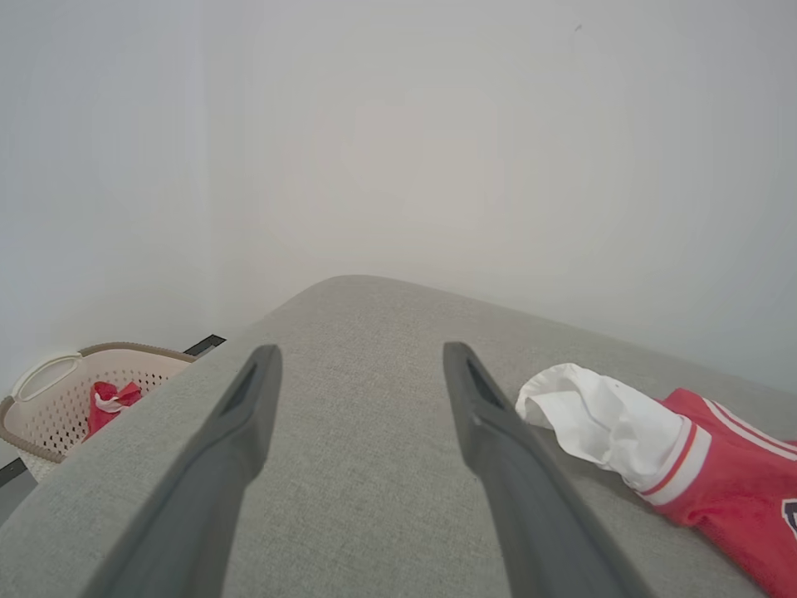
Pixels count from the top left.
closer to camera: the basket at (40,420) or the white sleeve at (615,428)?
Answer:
white sleeve
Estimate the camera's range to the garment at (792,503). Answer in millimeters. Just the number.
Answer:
232
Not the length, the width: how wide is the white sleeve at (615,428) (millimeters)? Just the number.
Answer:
56
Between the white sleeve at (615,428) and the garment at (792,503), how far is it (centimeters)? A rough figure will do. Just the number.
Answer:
11
